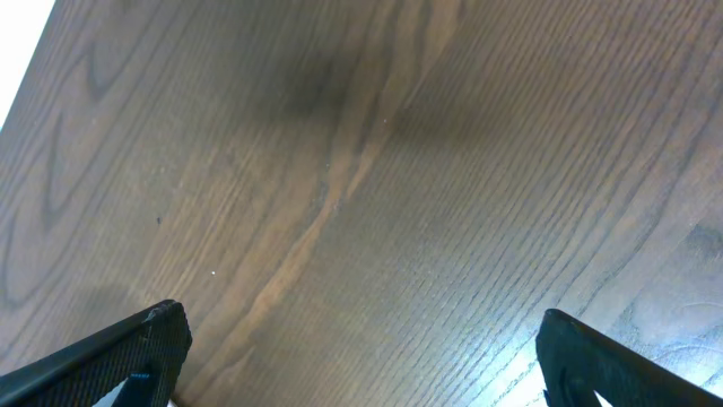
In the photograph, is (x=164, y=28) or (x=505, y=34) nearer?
(x=505, y=34)

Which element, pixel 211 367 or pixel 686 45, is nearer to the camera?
pixel 686 45

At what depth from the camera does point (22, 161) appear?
0.383m

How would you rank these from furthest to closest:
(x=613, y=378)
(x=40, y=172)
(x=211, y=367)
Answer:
(x=40, y=172)
(x=211, y=367)
(x=613, y=378)

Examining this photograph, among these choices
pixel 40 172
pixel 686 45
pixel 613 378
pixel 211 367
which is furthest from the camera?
pixel 40 172

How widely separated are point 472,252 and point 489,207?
0.105 ft

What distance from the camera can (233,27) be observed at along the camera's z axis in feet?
0.980

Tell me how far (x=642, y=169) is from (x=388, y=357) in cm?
20.3

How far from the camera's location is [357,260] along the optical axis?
0.269 metres

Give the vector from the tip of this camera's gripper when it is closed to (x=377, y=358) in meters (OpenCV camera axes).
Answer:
(0.014, 0.079, 0.171)

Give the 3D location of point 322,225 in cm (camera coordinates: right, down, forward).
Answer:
(-2.7, 1.8, 27.7)

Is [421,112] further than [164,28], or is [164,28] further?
[164,28]

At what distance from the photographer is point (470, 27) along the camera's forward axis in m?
0.241

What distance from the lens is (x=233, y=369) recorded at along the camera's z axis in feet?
0.997

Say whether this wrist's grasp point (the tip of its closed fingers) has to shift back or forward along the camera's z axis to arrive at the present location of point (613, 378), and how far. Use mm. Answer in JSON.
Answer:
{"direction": "back", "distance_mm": 29}

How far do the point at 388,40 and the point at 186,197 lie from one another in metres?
0.210

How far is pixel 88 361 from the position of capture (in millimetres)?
66

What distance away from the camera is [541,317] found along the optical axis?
232mm

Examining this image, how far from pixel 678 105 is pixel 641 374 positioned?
0.217 metres

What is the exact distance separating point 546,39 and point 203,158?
0.270 m

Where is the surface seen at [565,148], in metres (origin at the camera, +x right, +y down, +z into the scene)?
(0.128, -0.033, 0.226)

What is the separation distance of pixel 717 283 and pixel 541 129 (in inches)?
5.06

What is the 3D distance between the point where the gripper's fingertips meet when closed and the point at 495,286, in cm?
17.3

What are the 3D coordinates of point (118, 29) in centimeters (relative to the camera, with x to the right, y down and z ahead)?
(-22.5, -16.1, 33.9)

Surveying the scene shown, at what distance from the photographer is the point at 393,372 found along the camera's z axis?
0.262m

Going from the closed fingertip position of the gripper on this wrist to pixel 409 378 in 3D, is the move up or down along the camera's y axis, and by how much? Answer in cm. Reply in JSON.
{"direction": "down", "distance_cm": 9.0}

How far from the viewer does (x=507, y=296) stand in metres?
0.238
